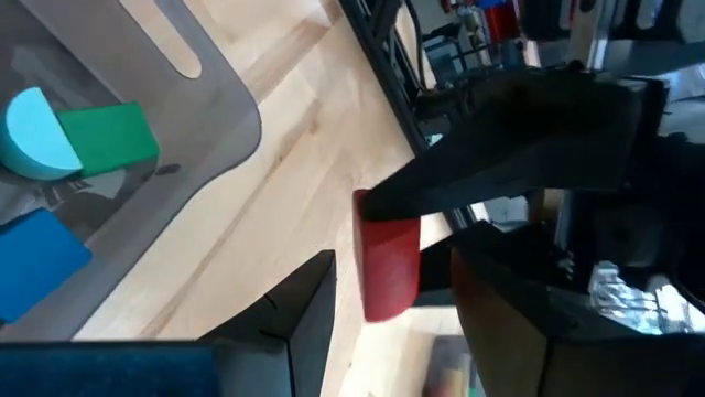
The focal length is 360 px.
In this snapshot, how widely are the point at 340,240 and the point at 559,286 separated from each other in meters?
0.24

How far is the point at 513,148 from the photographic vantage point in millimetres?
110

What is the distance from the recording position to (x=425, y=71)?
562 mm

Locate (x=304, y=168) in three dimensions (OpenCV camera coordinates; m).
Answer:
(-0.046, -0.029, 0.327)

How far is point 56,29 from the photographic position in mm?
178

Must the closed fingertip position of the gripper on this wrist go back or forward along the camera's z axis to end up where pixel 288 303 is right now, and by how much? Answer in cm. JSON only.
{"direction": "back", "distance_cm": 3.9}

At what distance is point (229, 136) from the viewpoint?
182 millimetres

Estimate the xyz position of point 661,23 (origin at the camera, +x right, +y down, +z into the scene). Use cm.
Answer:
(8.9, -5.1, 10.3)

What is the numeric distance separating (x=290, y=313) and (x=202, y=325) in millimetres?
194

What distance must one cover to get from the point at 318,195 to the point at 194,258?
0.14 m

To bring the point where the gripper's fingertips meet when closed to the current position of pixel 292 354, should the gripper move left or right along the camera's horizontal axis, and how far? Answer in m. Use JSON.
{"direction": "left", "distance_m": 0.023}

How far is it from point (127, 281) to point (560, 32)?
0.24 metres

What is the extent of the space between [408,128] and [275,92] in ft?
0.78

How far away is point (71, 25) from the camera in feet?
0.60

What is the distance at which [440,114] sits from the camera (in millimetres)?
469

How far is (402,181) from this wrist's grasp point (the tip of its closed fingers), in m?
0.03

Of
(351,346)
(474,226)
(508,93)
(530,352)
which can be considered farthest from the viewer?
(351,346)

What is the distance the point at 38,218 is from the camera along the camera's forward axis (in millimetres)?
147

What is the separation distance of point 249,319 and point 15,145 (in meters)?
0.14

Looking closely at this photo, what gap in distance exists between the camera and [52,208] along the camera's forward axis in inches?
6.71

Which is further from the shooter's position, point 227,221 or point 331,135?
point 331,135

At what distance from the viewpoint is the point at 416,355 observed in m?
0.48

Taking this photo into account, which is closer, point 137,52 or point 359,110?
point 137,52

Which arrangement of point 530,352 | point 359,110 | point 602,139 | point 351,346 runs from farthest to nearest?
point 359,110 > point 351,346 > point 602,139 > point 530,352

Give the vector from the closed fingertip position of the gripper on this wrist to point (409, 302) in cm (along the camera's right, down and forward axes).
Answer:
(0.7, 1.5, 0.6)

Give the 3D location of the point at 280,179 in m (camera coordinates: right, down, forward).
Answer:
(-0.063, -0.018, 0.300)

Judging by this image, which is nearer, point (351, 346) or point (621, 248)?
point (621, 248)
